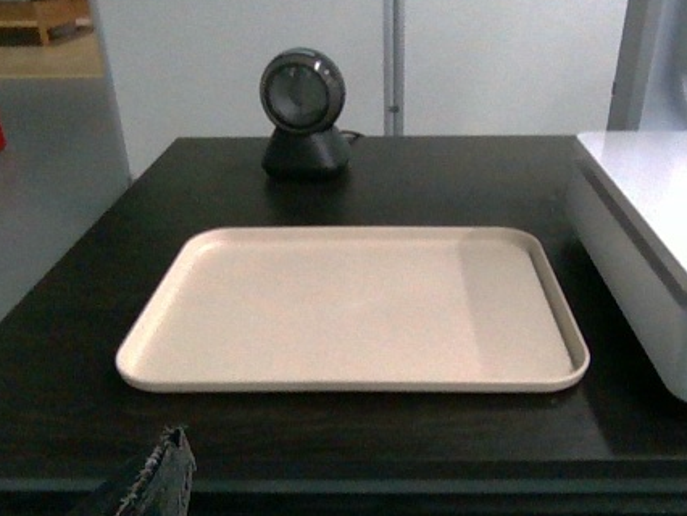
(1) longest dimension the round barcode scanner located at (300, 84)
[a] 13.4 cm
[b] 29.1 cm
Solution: [a] 13.4 cm
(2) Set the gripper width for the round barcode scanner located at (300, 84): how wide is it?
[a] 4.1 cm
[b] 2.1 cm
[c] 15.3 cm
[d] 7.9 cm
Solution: [d] 7.9 cm
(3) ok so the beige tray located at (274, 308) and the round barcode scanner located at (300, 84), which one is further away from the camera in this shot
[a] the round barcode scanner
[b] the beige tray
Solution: [a] the round barcode scanner
